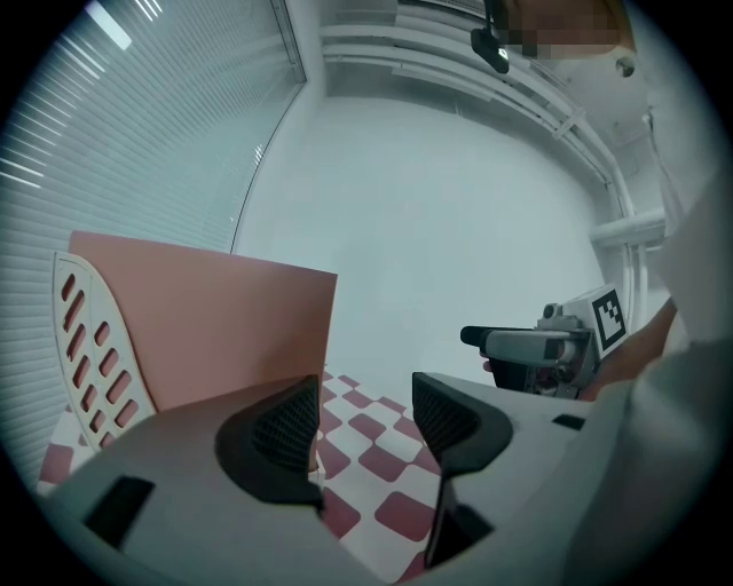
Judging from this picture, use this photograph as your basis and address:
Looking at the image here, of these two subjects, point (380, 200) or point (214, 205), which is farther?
point (380, 200)

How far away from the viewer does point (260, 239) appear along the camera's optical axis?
0.796 m

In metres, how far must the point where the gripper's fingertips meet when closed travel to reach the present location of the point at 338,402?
0.416

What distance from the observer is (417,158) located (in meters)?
0.925

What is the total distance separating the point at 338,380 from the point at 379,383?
1.476 ft

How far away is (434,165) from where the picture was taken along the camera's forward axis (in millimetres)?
925

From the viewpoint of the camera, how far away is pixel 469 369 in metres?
0.905

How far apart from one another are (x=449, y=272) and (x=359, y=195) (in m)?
0.679

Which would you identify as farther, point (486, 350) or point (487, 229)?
point (487, 229)

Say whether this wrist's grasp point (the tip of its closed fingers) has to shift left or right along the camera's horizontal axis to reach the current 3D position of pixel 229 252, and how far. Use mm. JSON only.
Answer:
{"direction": "left", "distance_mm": 587}

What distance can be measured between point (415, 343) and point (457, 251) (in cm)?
57.9

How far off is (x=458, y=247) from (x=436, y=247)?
137 millimetres

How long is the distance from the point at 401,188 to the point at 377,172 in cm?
17.9

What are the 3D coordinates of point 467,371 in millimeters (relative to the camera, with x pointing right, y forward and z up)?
(611, 905, -487)

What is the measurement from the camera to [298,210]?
2.988 ft

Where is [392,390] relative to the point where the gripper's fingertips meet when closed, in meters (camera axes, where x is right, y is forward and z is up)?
(0.138, 0.794, -0.519)

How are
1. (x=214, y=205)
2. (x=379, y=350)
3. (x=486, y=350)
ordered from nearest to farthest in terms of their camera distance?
(x=486, y=350), (x=214, y=205), (x=379, y=350)

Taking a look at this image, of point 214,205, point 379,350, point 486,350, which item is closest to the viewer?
point 486,350

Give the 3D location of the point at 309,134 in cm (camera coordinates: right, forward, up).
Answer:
(-39.2, 91.9, 108.3)

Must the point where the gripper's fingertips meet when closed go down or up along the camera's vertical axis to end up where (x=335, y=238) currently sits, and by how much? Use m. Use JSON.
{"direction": "up", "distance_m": 0.340}

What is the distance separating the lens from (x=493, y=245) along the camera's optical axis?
36.06 inches

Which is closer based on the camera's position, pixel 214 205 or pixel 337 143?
pixel 214 205

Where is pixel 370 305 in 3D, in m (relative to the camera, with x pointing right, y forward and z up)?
(0.020, 0.909, -0.074)

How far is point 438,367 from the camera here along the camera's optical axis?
0.906 m

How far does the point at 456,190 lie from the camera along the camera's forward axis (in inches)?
36.28

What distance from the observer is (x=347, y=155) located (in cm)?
92.4

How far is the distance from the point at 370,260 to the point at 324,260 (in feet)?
0.810
